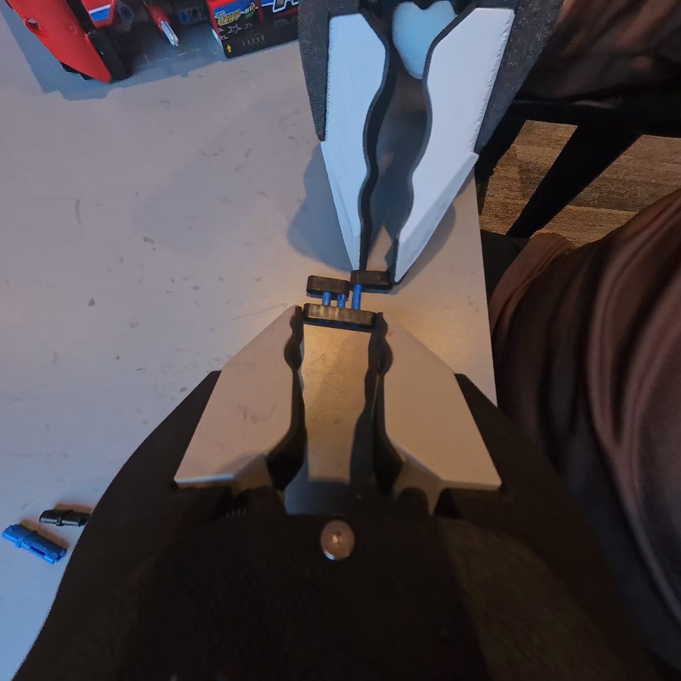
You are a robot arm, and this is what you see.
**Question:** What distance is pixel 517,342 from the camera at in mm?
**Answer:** Close to 223 millimeters.

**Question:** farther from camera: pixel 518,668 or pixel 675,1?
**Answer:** My answer is pixel 675,1.

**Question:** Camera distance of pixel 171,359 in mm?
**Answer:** Depth: 142 millimeters.

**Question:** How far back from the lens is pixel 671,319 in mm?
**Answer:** Roughly 147 millimeters from the viewpoint.

